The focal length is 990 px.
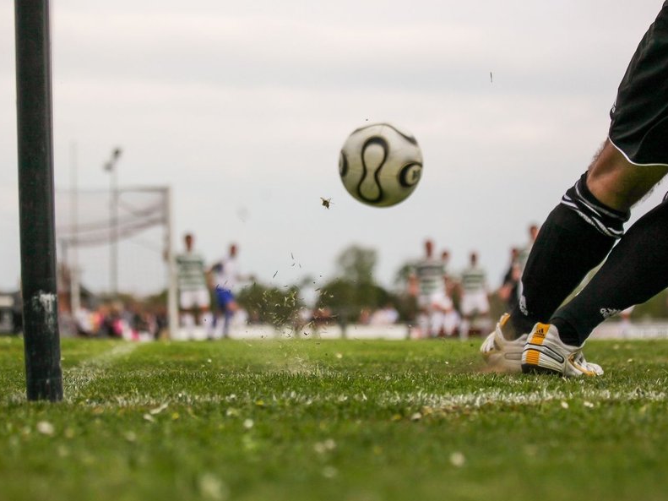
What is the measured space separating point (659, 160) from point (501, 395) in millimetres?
1301

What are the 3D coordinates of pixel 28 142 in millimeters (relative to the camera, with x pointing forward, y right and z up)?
(3812, -1172, 415)

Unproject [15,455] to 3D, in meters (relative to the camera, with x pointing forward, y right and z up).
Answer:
(2.63, -0.84, -0.54)

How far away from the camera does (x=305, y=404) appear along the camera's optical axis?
12.3ft

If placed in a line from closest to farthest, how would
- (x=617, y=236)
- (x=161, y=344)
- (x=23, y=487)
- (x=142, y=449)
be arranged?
(x=23, y=487) → (x=142, y=449) → (x=617, y=236) → (x=161, y=344)

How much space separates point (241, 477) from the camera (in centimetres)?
231

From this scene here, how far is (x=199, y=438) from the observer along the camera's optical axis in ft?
9.60

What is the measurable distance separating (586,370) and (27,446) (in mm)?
3182

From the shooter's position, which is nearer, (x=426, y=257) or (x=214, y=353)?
(x=214, y=353)

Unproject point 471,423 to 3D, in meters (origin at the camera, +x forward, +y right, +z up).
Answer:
(3.21, 0.45, -0.57)

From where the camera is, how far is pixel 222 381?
4.91 m

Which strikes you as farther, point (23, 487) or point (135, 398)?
point (135, 398)

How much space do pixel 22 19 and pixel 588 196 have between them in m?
2.75

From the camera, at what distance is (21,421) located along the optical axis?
10.9ft

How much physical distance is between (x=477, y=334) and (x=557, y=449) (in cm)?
1939

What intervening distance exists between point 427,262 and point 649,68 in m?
17.8

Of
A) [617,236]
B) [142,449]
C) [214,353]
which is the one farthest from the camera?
[214,353]

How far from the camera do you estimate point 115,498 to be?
2110 mm

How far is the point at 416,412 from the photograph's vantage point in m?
3.46

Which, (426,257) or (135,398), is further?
(426,257)

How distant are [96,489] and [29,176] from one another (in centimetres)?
190

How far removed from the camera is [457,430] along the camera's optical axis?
3.07 meters

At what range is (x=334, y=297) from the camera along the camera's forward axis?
6.98 m
